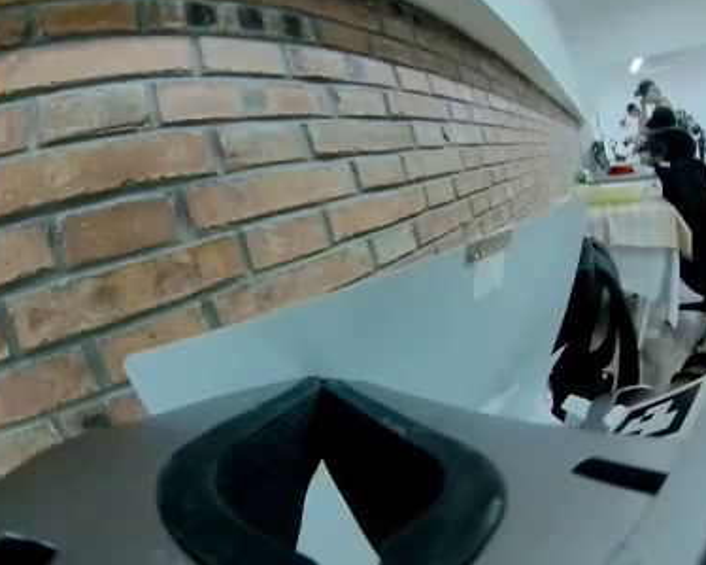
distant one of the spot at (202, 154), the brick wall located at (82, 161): the spot at (202, 154)
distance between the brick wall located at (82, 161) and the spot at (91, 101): 0.06 metres
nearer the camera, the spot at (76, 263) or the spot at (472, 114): the spot at (76, 263)
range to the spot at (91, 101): 0.16 metres
